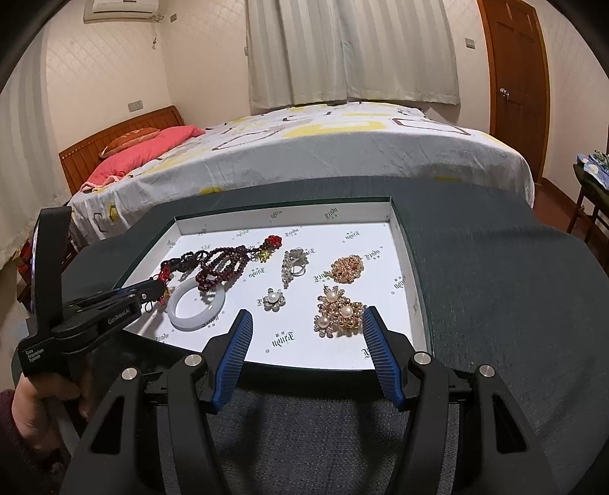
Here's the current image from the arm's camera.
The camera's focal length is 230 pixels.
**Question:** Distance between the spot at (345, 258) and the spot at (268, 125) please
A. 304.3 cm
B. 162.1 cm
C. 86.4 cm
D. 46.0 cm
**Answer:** C

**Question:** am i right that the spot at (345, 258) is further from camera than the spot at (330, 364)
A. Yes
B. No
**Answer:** A

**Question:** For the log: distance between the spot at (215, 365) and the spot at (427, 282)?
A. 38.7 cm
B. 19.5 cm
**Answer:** B

